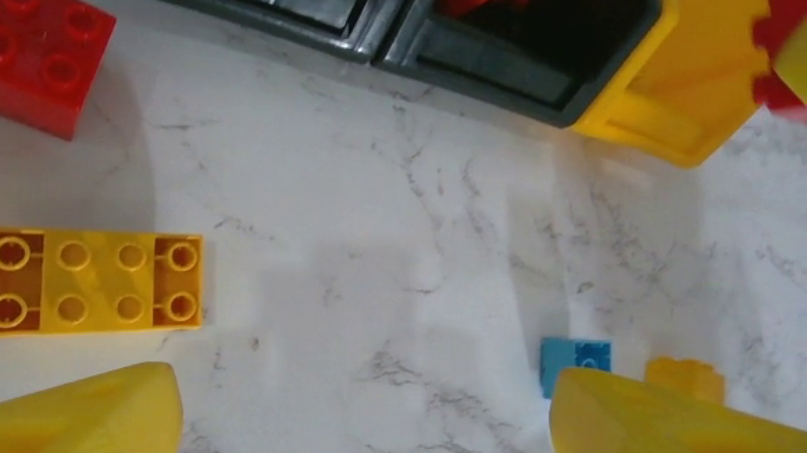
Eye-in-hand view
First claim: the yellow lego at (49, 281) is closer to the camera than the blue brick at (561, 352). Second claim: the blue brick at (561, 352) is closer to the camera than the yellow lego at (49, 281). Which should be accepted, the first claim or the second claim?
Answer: the first claim
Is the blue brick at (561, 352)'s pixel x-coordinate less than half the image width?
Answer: no
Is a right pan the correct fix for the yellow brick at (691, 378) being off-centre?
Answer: yes
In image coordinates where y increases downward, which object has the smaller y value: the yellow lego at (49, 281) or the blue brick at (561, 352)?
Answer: the yellow lego
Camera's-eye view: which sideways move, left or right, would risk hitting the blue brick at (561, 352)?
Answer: right
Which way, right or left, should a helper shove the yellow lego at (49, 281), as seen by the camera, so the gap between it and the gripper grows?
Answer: left
